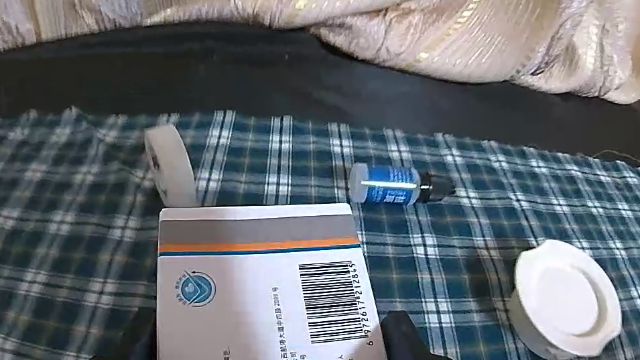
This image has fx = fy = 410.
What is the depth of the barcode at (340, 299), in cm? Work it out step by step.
Physical size ≈ 1.7 cm
Edge pixels: (304, 305), (360, 296)
Apparent size = √((360 − 304)² + (305 − 296)²) = 57 px
Distance from the camera = focal length × physical size / apparent size = 410 × 1.7 / 57 = 12.2 cm
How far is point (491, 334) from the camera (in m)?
0.162
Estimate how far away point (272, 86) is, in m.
0.297
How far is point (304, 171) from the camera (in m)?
0.234
